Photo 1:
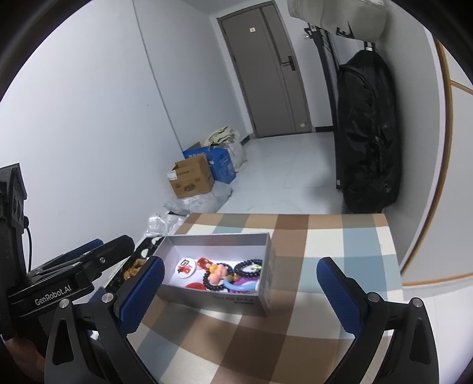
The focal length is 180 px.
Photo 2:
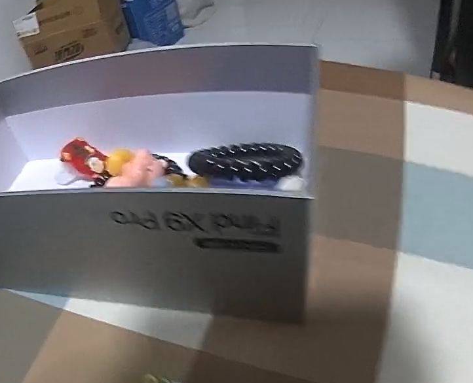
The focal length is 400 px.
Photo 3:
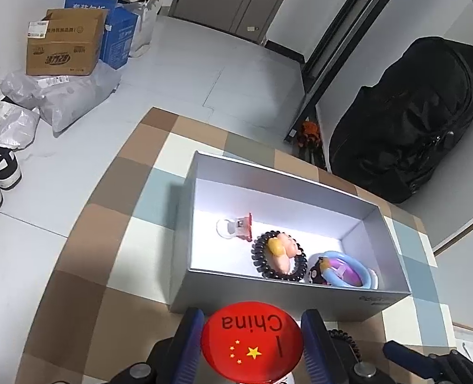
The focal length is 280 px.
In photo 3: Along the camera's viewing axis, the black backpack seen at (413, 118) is 45 cm out.
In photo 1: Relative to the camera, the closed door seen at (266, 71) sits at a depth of 187 cm.
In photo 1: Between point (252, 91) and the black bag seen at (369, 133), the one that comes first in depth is the black bag seen at (369, 133).
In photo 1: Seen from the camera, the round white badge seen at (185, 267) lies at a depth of 30 cm.
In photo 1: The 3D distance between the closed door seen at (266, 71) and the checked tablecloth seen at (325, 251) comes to 242 cm.
